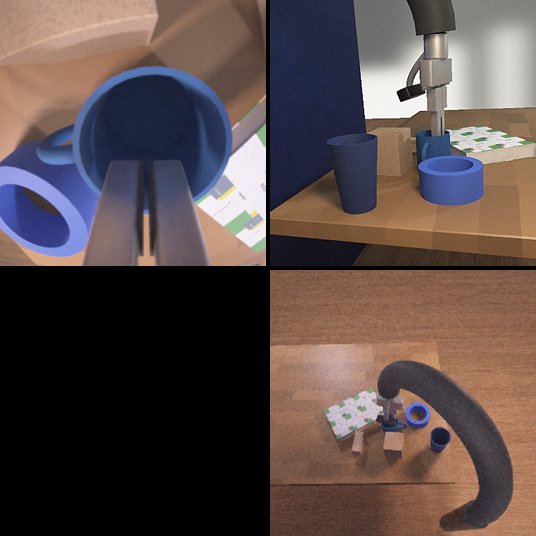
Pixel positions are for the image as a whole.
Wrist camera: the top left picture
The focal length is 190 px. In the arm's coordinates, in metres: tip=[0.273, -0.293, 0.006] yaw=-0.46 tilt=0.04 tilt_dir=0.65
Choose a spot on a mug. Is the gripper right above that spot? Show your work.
Mug: pixel (147, 129)
Going straight down, the gripper lands at: (144, 128)
Error right in the image ≈ 0.003 m
Error up in the image ≈ -0.001 m
Image right, in the arm's axes = (cos(yaw), sin(yaw)) = (cos(-0.46), sin(-0.46)) = (0.896, -0.444)
Image up, in the arm's axes = (-sin(yaw), cos(yaw)) = (0.444, 0.896)
Move = error right * image right + error up * image up = 0.003 * (0.896, -0.444) + (-0.001) * (0.444, 0.896) = (0.002, -0.002) m
New position = tip + move = (0.273, -0.293) + (0.002, -0.002) = (0.275, -0.295) m
Length of the move = sqrt(0.002^2 + (-0.002)^2) = 0.003 m
Lined up (within 0.02 m)? 0.003 < 0.02, so yes
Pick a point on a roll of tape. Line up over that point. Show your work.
Roll of tape: pixel (30, 217)
Going straight down, the gripper lands at: (144, 128)
Error right in the image ≈ -0.124 m
Error up in the image ≈ -0.094 m
Image right, in the arm's axes = (cos(yaw), sin(yaw)) = (cos(-0.46), sin(-0.46)) = (0.896, -0.444)
Image up, in the arm's axes = (-sin(yaw), cos(yaw)) = (0.444, 0.896)
Move = error right * image right + error up * image up = -0.124 * (0.896, -0.444) + (-0.094) * (0.444, 0.896) = (-0.153, -0.029) m
New position = tip + move = (0.273, -0.293) + (-0.153, -0.029) = (0.120, -0.322) m
Length of the move = sqrt((-0.153)^2 + (-0.029)^2) = 0.156 m
Lined up before moving (within 0.02 m)? 0.156 >= 0.02, so no
